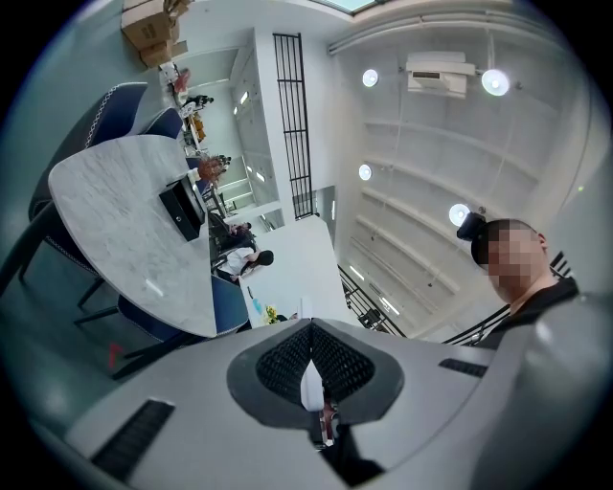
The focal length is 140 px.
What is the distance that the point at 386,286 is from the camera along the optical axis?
6.620m

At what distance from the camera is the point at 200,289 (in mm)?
487

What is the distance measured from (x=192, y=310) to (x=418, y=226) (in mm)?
5874

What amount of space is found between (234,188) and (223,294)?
6262mm

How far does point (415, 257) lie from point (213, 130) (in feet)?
28.919

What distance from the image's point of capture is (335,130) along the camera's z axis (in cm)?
389.5

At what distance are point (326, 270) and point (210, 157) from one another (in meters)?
3.453

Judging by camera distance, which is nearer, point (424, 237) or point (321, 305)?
point (321, 305)

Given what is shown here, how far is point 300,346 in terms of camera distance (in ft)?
0.289

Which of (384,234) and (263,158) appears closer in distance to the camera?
(263,158)

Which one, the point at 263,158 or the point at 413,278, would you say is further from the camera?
the point at 413,278

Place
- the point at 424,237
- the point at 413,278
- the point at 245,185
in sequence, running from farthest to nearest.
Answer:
1. the point at 245,185
2. the point at 413,278
3. the point at 424,237

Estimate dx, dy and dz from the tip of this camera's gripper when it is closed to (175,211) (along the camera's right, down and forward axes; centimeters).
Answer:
(-51.2, -19.0, 31.9)

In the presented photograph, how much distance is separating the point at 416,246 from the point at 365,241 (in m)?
2.510

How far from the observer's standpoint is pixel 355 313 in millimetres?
4937

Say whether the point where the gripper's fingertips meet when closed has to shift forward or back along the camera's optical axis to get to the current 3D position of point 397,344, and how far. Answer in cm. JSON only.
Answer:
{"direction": "back", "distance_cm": 4.6}

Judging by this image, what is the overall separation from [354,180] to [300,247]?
12.114 ft

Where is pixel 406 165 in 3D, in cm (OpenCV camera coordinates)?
(309.0, -258.2, 369.6)

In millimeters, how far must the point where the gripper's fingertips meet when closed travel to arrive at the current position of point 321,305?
3320

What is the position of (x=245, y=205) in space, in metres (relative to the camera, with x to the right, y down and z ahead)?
(-2.852, -1.893, 6.156)

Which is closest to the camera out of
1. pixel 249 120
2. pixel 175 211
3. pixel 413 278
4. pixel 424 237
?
pixel 175 211

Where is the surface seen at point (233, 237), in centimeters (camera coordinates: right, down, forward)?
(-192.4, -23.0, 346.4)

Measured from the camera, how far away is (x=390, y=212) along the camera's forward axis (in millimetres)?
5140

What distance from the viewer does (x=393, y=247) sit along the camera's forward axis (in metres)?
5.603

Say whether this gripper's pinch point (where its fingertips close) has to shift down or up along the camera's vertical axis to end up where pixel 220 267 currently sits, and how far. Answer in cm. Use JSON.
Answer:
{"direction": "down", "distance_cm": 20.3}

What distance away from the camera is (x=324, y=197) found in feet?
18.708

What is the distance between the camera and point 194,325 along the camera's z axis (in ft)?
1.093
